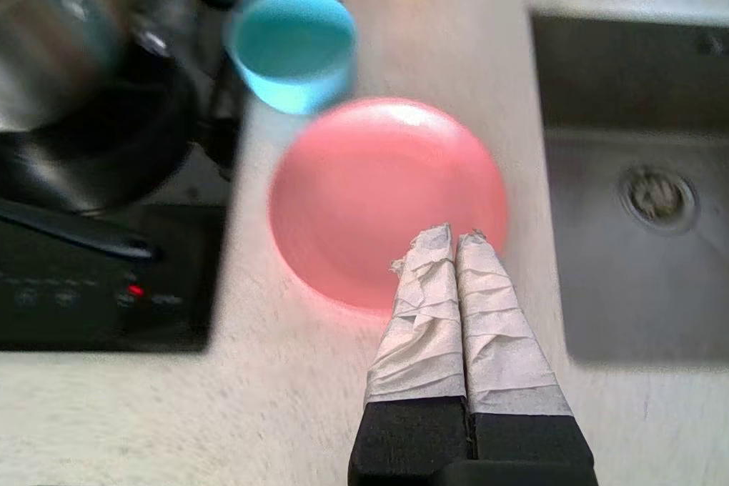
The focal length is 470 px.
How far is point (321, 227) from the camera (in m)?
0.386
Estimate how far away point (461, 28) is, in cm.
49.0
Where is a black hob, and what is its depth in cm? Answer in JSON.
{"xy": [86, 199], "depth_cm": 39.1}
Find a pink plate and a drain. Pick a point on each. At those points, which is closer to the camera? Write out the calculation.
Pink plate: at (389, 172), depth ≈ 41.3 cm
Drain: at (655, 191), depth ≈ 68.9 cm
Depths: 41.3 < 68.9
Closer: pink plate
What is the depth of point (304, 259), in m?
0.366
